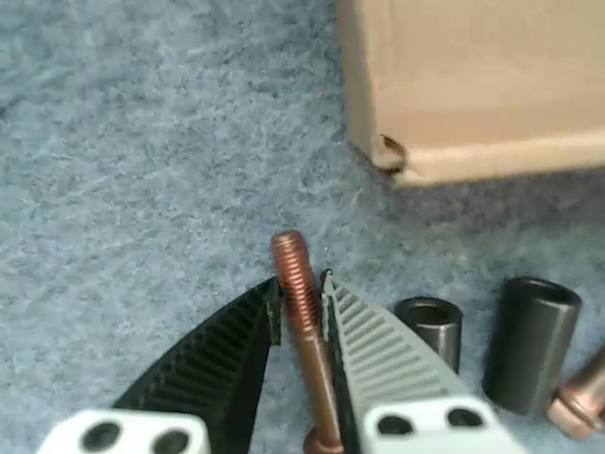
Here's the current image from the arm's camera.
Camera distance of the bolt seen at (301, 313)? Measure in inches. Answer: 4.6in
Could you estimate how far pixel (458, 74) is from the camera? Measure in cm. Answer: 10.8cm
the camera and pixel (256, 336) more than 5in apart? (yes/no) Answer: No
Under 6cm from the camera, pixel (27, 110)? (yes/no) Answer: No
